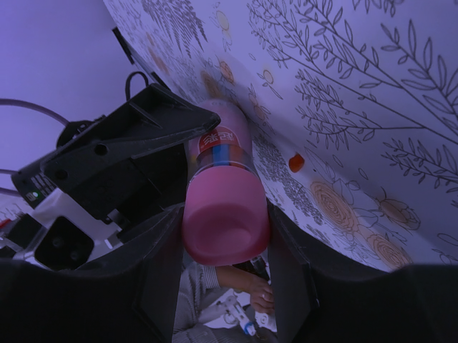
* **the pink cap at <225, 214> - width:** 38 millimetres
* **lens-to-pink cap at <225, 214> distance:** 124 millimetres
